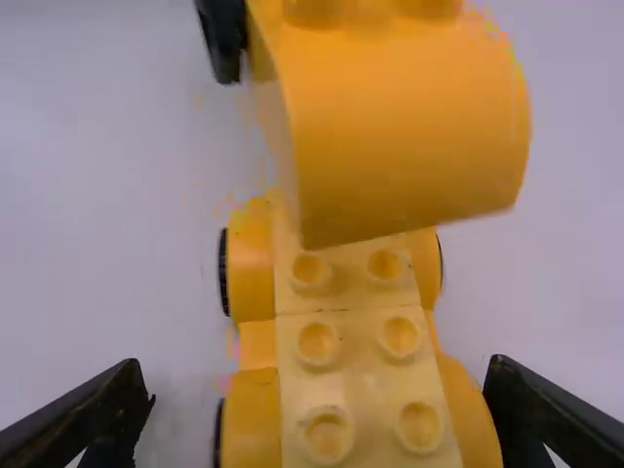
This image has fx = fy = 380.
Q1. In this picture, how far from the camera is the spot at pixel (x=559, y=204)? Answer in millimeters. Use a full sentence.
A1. The spot at pixel (x=559, y=204) has a depth from the camera of 151 mm.

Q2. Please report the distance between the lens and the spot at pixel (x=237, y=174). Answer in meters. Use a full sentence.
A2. The camera is separated from the spot at pixel (x=237, y=174) by 0.152 m.

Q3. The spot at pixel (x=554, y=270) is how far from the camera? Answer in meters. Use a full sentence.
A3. The distance from the camera to the spot at pixel (x=554, y=270) is 0.134 m.

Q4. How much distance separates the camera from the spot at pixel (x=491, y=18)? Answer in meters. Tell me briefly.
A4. The depth of the spot at pixel (x=491, y=18) is 0.225 m.

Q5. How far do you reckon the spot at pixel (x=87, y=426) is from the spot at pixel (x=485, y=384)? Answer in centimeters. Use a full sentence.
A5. The real-world distance between the spot at pixel (x=87, y=426) and the spot at pixel (x=485, y=384) is approximately 8.9 cm.

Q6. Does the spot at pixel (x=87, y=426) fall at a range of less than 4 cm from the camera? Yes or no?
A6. No

